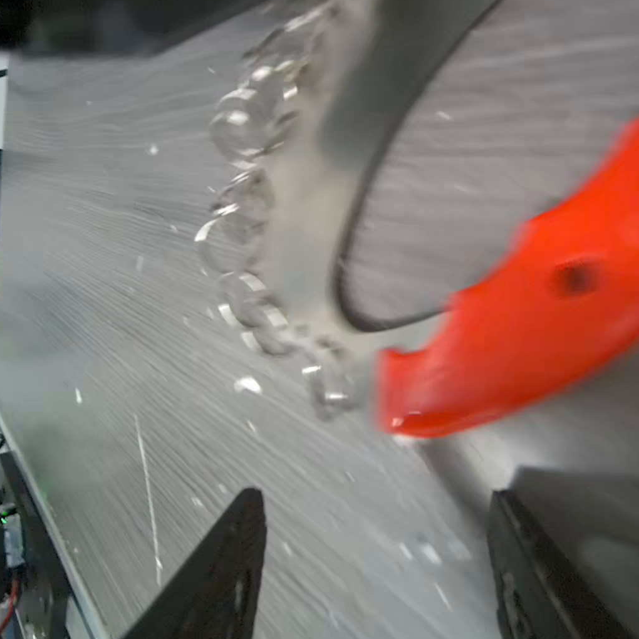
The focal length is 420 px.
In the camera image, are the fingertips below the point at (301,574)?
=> No
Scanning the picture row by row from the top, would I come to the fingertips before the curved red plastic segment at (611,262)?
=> No
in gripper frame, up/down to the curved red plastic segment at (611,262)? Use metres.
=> Up by 0.055m
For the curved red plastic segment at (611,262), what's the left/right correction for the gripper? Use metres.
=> Right by 0.043m
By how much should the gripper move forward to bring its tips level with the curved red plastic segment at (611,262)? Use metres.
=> 0.006m
